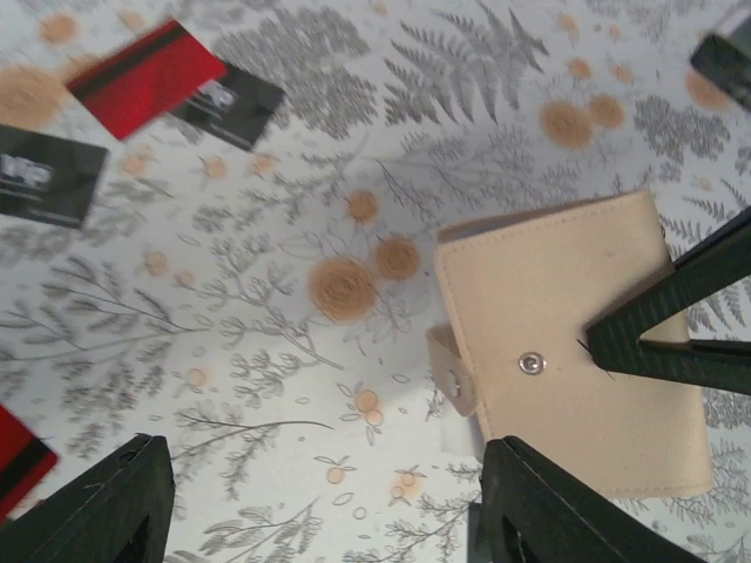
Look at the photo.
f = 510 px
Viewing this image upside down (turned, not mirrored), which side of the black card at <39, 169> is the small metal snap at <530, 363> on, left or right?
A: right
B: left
B: left
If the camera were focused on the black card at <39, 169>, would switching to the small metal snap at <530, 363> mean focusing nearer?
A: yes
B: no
A: yes
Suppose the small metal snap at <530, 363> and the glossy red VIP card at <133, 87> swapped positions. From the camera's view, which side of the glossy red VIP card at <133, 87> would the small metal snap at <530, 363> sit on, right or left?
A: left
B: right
A: left
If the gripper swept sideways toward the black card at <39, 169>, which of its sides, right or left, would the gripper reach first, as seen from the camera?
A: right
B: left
A: right
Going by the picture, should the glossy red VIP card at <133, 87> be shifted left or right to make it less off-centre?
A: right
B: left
A: right
